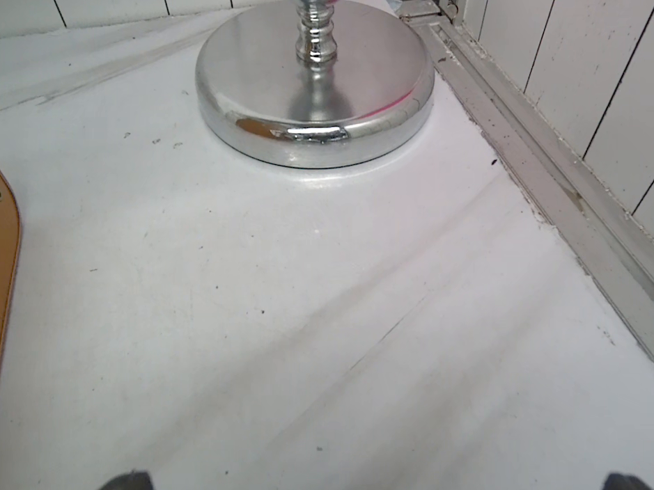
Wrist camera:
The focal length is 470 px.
Of the surface at column 102, row 225 and the surface at column 140, row 52, the more remote from the camera is the surface at column 140, row 52.
The z-distance from the camera to the surface at column 160, row 207 is 0.252 m.
The range from the camera to the surface at column 281, row 51 is 0.311 m.
